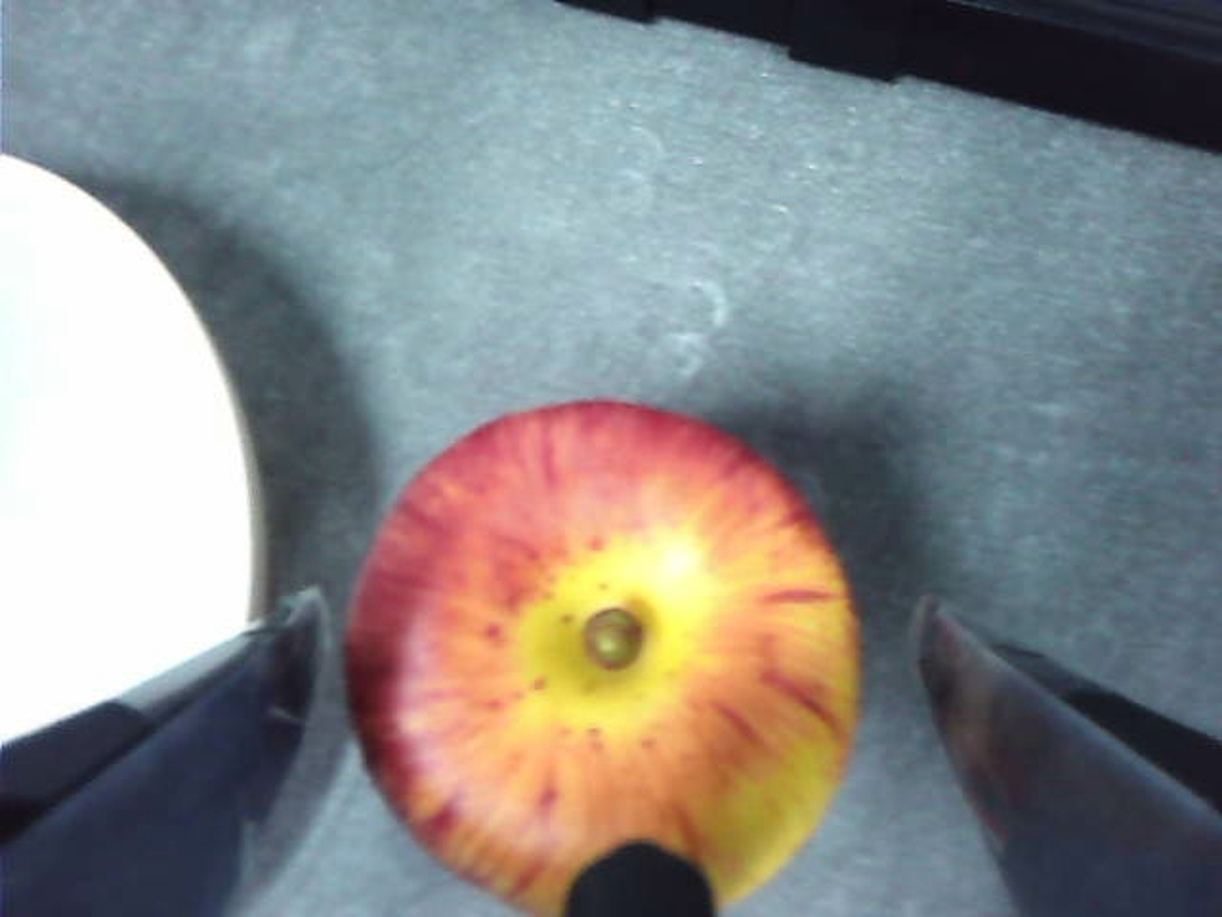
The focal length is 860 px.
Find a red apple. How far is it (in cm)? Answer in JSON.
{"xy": [602, 652], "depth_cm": 10.1}
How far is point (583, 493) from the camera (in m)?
0.107
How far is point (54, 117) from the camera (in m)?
0.215
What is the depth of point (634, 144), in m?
0.192
